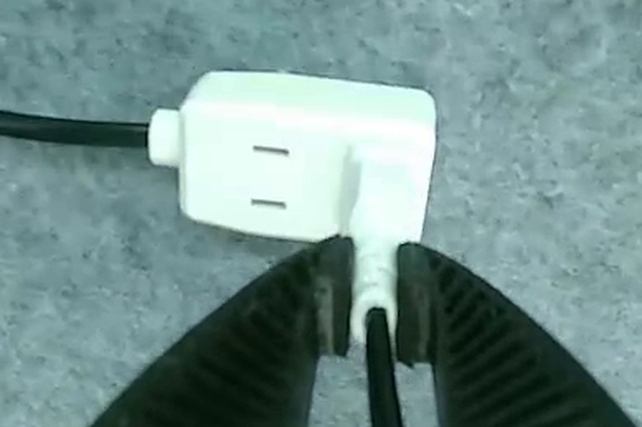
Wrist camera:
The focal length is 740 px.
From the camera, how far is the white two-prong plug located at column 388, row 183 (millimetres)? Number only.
131
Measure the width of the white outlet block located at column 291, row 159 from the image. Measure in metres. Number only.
0.03
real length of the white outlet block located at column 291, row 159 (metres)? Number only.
0.06
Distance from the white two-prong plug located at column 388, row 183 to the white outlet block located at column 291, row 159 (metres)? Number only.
0.02
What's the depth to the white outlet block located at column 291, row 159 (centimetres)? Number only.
14
